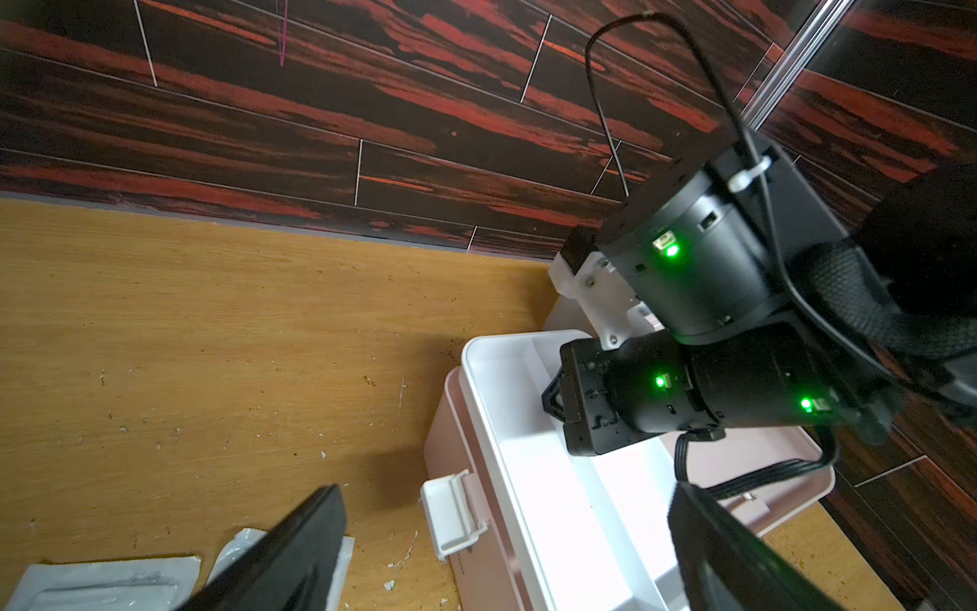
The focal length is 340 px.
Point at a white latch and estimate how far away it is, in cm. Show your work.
Pixel: (453, 495)
Opposite edges: (428, 522), (487, 505)
Apparent span = √((487 - 428)² + (522 - 505)²) = 61 px
Real span ≈ 4.3 cm
Distance = focal length × real span / apparent span = 340 × 4.3 / 61 = 24.0 cm
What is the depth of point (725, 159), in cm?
12.8
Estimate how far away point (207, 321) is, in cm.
40.0
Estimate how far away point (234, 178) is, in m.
0.48
